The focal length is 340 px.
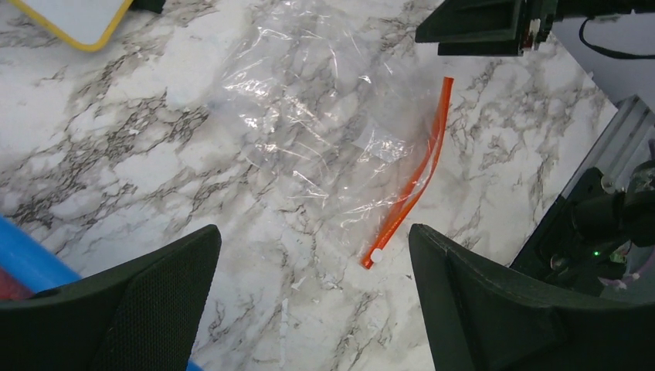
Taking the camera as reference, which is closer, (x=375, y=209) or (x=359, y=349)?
(x=359, y=349)

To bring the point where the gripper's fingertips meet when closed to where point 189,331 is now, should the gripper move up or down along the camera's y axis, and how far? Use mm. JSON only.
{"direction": "down", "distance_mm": 31}

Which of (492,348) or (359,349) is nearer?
(492,348)

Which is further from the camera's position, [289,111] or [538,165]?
[538,165]

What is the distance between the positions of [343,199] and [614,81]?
0.589 meters

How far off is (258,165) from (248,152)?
0.017 metres

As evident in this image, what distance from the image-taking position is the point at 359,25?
1.482 ft

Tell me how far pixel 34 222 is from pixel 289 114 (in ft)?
0.845

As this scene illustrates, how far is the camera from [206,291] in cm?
13.2

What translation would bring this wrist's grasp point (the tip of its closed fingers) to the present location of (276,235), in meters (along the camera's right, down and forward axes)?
(-0.048, 0.029, 0.198)

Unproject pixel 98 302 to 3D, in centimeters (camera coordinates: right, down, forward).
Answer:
(-4.9, 2.4, 7.0)

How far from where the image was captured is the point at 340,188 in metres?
0.383

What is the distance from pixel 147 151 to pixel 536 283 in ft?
1.126

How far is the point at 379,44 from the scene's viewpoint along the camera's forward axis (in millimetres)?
455

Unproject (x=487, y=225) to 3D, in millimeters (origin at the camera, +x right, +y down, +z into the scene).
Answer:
(205, 46, 436)

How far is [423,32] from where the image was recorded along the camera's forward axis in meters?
0.284

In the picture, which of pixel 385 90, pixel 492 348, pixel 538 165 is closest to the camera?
pixel 492 348

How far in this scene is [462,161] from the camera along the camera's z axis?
0.448 meters

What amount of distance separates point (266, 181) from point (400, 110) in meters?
0.202

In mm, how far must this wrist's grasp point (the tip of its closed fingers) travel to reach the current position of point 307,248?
210

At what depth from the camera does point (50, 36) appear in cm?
32.7

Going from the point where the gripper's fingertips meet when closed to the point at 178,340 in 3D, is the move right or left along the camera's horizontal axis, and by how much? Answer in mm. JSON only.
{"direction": "left", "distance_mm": 42}

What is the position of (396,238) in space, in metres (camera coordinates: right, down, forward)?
(0.077, 0.057, 0.390)

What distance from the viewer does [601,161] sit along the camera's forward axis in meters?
0.537

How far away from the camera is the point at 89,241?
11.59 inches

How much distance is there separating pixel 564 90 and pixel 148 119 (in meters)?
0.621

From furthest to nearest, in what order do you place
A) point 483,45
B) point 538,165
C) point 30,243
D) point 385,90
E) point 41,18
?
point 538,165
point 385,90
point 483,45
point 41,18
point 30,243
